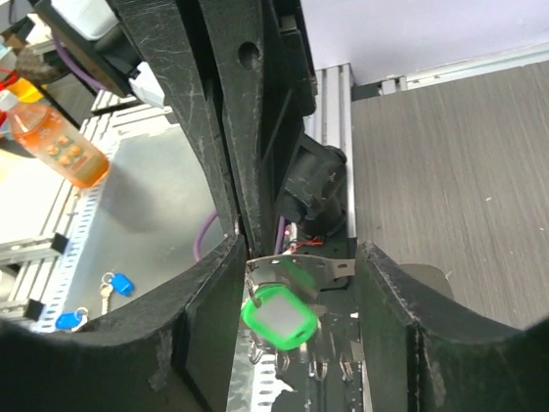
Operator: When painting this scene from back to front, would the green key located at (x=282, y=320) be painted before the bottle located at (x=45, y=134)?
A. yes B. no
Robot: B
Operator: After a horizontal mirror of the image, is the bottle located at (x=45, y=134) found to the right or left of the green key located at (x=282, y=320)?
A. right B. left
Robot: A
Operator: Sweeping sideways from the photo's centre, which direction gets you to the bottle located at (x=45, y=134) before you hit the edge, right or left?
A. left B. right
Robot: A
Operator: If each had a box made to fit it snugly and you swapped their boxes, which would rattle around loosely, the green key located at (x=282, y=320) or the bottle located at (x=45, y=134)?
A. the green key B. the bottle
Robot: A
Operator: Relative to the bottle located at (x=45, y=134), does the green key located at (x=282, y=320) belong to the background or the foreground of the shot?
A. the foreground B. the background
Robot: A
